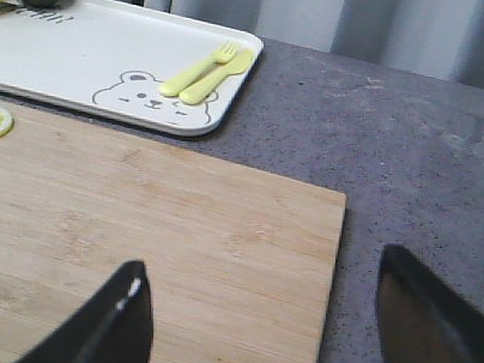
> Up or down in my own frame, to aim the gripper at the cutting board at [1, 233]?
down
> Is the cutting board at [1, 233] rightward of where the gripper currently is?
no
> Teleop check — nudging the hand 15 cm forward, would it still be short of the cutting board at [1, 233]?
yes
